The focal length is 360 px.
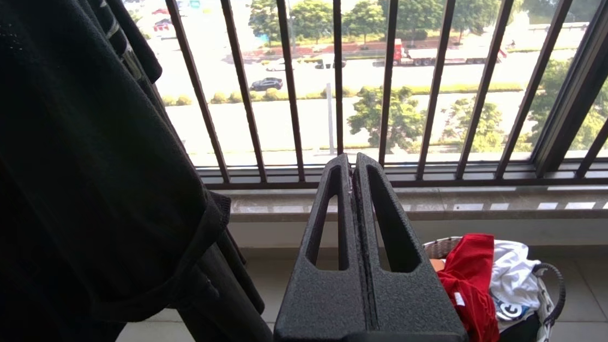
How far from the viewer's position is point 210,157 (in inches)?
47.29

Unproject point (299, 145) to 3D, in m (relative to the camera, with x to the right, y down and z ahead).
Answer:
(-0.013, -0.077, 1.073)

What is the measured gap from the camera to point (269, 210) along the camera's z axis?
3.816 feet

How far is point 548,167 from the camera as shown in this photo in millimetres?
1081

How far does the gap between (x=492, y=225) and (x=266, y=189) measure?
0.747 meters

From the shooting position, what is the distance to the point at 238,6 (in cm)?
84.3

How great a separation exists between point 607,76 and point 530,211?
1.374 ft

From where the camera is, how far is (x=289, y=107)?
3.376 feet

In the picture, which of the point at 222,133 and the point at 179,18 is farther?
the point at 222,133

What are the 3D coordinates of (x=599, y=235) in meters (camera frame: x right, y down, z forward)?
(0.979, 0.216, 1.115)

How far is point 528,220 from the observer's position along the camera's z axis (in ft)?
3.559

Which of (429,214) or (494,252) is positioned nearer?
(494,252)

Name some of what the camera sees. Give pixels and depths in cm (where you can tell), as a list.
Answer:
- basket (549, 285)
- white printed T-shirt (513, 285): 81.0 cm

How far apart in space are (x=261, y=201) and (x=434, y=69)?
2.188 ft

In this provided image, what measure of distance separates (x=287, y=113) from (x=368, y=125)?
0.799ft

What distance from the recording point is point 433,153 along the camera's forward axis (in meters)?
1.119

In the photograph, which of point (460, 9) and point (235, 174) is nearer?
point (460, 9)
